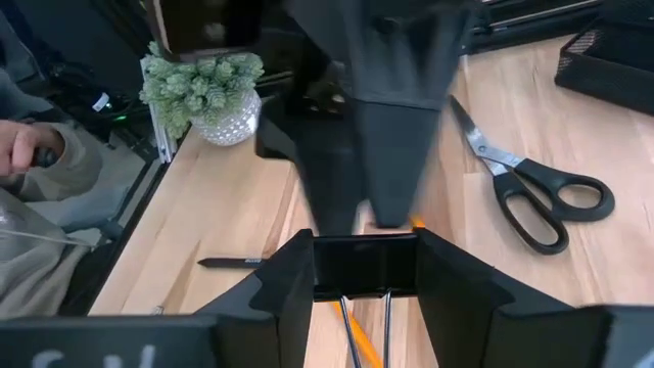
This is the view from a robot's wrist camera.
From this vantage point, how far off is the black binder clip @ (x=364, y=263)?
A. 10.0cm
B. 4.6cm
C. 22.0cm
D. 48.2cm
A
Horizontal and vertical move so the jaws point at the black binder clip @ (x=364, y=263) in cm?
Left 0.1cm, down 0.2cm.
